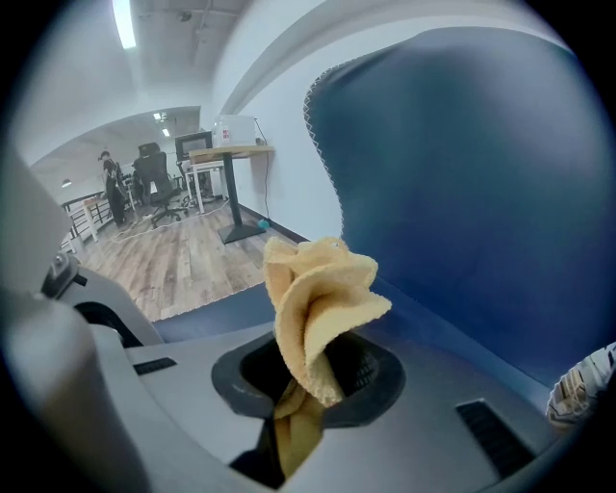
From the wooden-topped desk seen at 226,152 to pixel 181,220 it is 1.563 m.
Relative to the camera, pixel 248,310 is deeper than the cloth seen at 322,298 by 0.059 m.
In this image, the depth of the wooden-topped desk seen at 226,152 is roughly 0.803 m.
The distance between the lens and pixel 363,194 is 0.163 m.
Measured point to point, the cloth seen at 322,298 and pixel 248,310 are 0.100 m apart.
